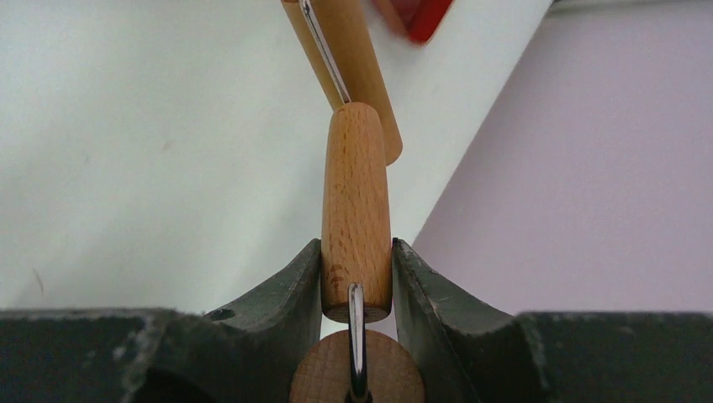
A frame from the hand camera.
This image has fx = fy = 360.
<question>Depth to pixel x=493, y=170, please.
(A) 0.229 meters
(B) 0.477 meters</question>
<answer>B</answer>
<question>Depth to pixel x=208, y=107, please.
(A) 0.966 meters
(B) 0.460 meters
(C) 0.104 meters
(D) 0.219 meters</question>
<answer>D</answer>
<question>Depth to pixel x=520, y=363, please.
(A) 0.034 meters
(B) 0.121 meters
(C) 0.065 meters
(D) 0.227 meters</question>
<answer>A</answer>
